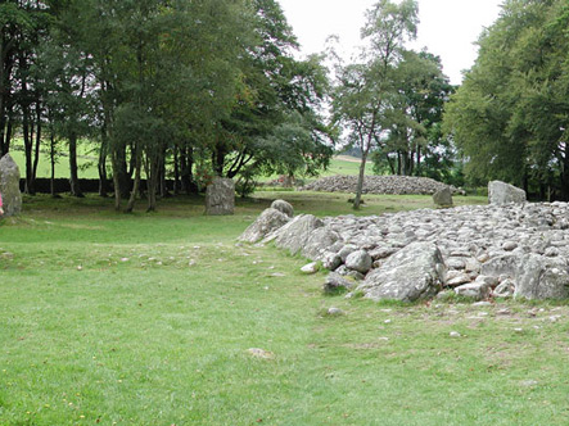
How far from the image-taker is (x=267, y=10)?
35577 millimetres

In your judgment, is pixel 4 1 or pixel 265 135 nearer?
pixel 4 1

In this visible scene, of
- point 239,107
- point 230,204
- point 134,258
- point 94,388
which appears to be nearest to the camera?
point 94,388

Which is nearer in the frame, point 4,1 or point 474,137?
point 4,1

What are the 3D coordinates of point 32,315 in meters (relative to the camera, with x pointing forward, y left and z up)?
(7.41, 3.13, -1.28)

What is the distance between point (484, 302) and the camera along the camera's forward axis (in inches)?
290

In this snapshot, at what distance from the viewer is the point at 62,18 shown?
2497cm

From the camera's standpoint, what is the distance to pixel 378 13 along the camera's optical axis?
1140 inches

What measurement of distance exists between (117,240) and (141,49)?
421 inches

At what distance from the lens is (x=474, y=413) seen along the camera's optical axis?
4.00 m

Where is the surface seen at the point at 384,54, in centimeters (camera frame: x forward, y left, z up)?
(2909, -533, 840)

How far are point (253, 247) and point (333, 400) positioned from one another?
9.60m

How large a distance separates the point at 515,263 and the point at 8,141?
30623mm

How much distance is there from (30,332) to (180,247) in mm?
6756

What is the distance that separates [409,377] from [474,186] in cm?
5306

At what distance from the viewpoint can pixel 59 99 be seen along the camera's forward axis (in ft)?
76.1

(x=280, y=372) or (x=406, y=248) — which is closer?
(x=280, y=372)

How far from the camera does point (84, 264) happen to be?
11.7m

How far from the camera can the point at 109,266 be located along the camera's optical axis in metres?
11.6

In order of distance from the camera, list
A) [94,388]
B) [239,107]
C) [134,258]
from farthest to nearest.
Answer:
[239,107], [134,258], [94,388]

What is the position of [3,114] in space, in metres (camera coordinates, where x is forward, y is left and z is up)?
(29.24, 13.76, 4.86)

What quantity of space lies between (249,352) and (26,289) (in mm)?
5247

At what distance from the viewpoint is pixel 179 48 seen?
24149mm
